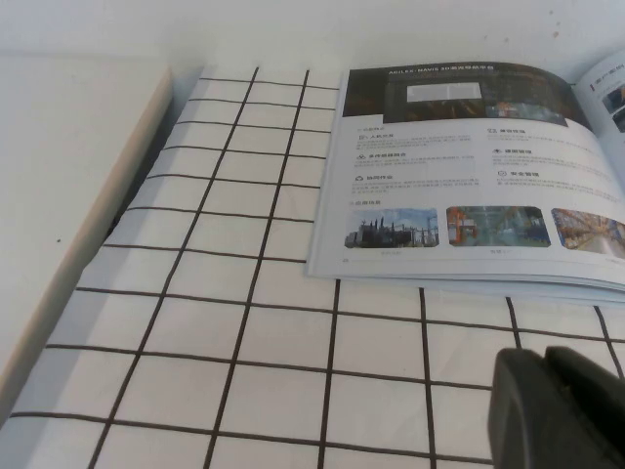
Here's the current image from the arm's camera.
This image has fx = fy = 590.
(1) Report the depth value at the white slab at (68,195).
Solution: 0.421 metres.
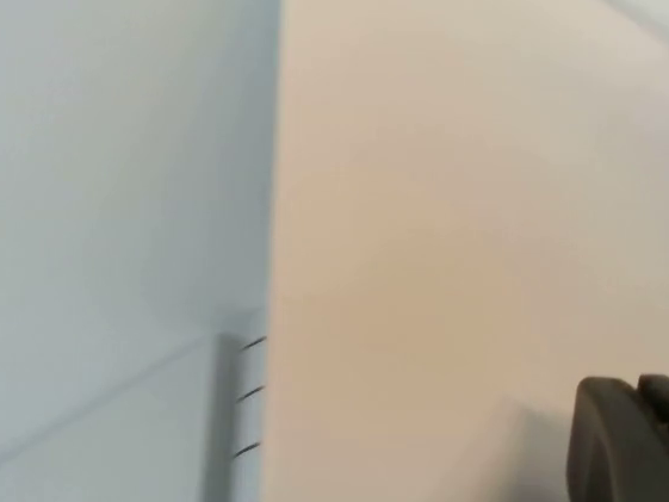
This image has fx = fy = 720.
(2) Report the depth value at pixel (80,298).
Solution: 0.519 metres.
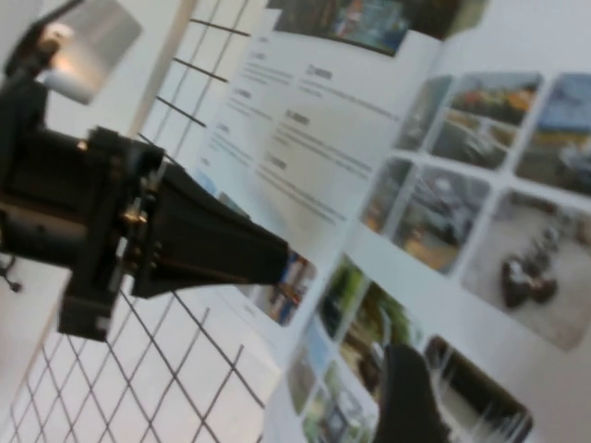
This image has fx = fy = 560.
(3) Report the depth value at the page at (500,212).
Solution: 0.199 metres.
